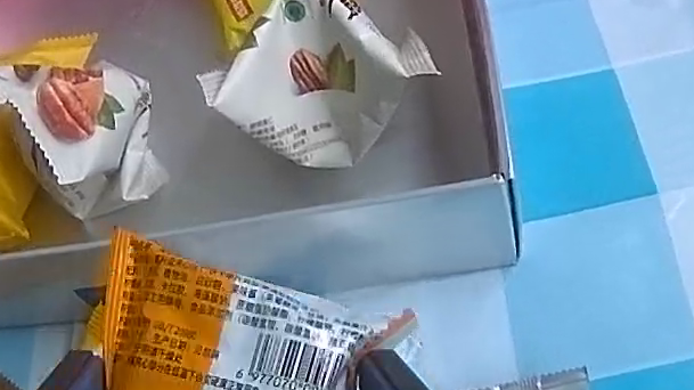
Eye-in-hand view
Pretend the robot grabs the pink box near [430, 205] and brings it to the white biscuit packet near [316, 82]. Does the gripper carry it left or right in the frame?

left

Hey, can you tell me if the white biscuit packet near [316, 82] is narrower than 0.04 m? Return a boolean.

false

Toward the pink box near [430, 205], does the white biscuit packet near [316, 82] need to move up or down in the image?

down

